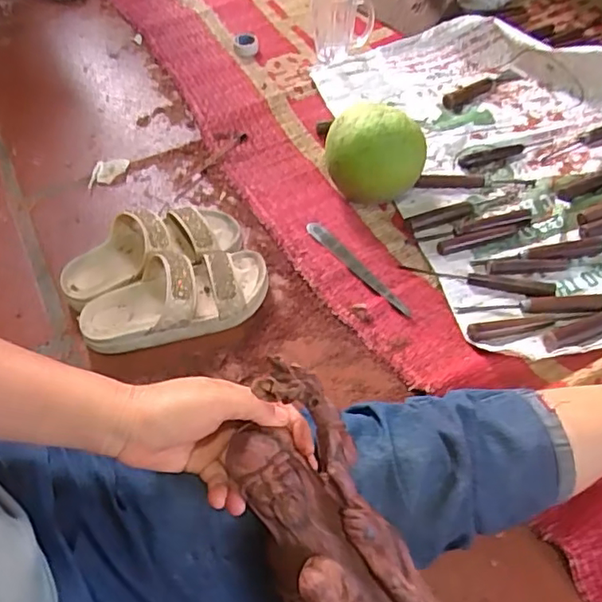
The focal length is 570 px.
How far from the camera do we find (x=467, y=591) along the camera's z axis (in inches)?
20.68

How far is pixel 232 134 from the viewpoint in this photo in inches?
35.43

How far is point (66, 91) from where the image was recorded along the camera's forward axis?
3.158 feet

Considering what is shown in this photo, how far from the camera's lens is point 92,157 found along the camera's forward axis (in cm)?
87.1

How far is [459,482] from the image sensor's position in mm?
451

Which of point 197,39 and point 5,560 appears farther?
point 197,39

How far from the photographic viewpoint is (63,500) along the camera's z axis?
1.252ft

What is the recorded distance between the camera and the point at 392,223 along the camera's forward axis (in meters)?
0.807

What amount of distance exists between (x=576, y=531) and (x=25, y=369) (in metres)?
0.495

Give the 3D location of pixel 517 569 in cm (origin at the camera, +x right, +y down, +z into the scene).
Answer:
(20.6, 25.5, 54.2)

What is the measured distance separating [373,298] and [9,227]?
51.0 cm

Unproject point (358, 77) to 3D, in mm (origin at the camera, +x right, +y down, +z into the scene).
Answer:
(99, -383, 980)

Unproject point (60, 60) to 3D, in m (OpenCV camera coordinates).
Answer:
(-0.433, -0.432, 1.028)

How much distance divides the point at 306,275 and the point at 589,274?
363 mm

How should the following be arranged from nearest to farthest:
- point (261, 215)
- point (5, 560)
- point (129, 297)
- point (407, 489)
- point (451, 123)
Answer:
point (5, 560), point (407, 489), point (129, 297), point (261, 215), point (451, 123)

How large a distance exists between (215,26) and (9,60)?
0.383 m

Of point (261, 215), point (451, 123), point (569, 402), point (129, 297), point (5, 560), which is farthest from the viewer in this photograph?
point (451, 123)

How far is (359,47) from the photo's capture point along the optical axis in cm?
103.9

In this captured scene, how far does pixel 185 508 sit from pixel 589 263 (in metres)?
0.599

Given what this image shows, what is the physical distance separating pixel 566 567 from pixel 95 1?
49.75 inches

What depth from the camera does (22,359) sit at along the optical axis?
0.364m

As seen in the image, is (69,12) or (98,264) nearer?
(98,264)

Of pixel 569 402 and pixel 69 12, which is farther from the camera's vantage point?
pixel 69 12
